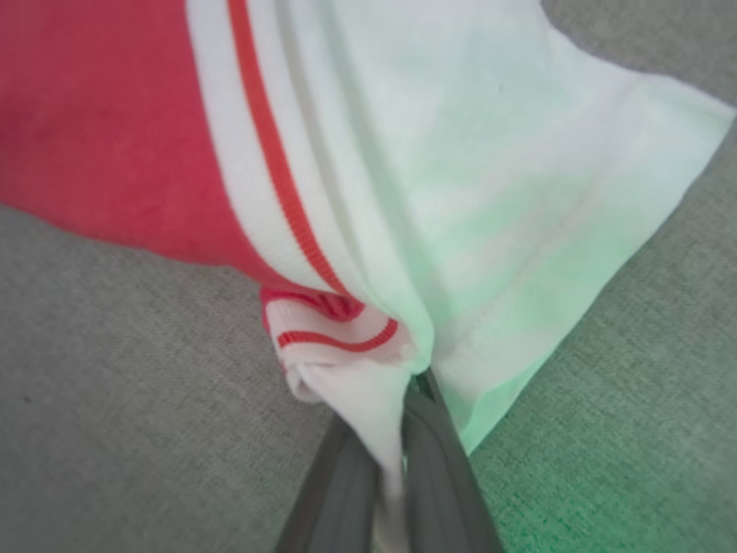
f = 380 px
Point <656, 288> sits 3.4 in from the camera.
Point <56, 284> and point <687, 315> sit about 6.2 in from each other.
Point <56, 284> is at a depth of 3.9 in.
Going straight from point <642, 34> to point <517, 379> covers 3.8 in.
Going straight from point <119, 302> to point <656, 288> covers 5.2 in.
